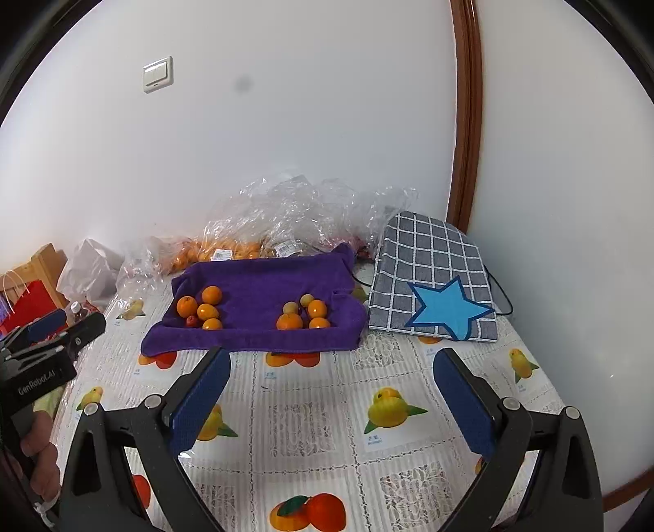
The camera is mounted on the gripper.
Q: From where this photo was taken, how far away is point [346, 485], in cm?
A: 21.2 cm
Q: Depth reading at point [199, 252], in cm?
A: 58.0 cm
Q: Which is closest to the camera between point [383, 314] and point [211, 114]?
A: Point [383, 314]
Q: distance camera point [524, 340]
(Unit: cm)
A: 44.8 cm
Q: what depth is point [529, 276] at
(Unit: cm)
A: 43.6 cm
